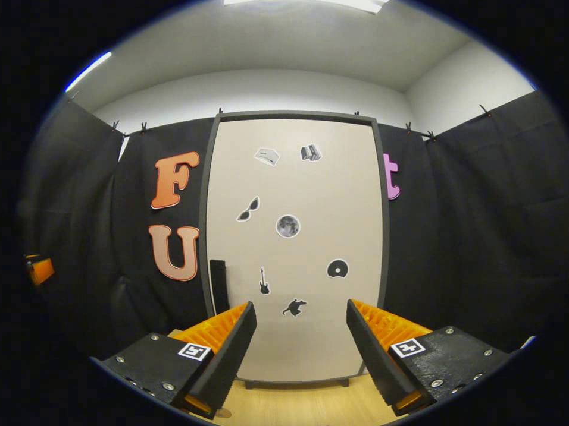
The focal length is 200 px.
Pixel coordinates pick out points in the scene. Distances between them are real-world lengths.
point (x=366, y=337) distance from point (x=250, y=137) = 0.438 metres.
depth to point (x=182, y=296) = 0.865 metres.
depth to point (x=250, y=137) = 0.397 metres.
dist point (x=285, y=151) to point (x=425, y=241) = 0.926 metres.
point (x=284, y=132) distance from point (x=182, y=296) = 1.041 metres.
